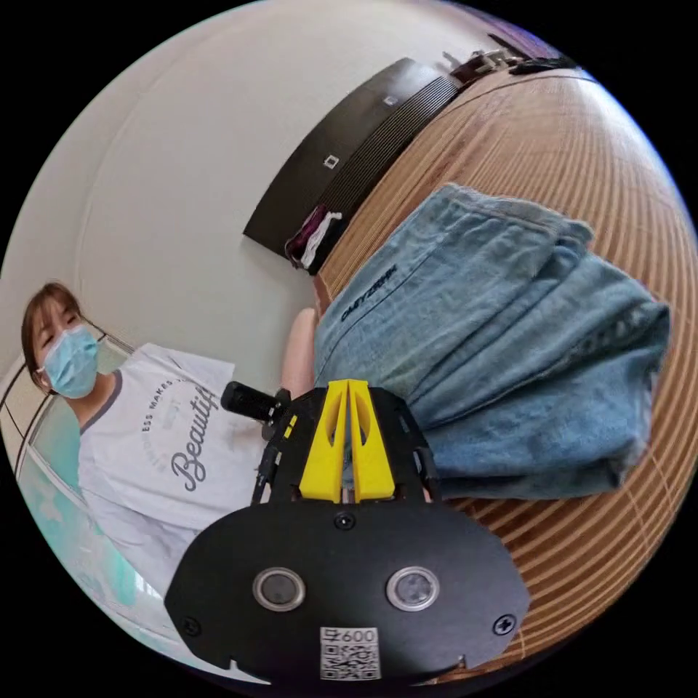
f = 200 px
Q: Work out how far the spot at x=329, y=526 is from the camera's viewpoint.
A: Roughly 4.3 centimetres from the viewpoint.
